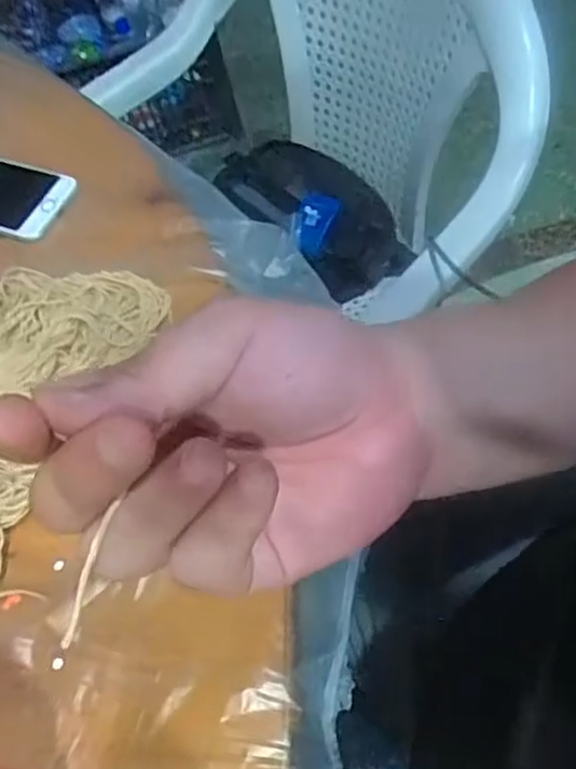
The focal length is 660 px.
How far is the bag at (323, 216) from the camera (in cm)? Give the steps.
Endpoints: (257, 145), (395, 277)
Real size: about 26.7 cm
Size in the image = sqrt((395 - 257)^2 + (277 - 145)^2) = 191 px
Distance from the camera = focal length * real size / size in the image = 660 * 26.7 / 191 = 92.3 cm
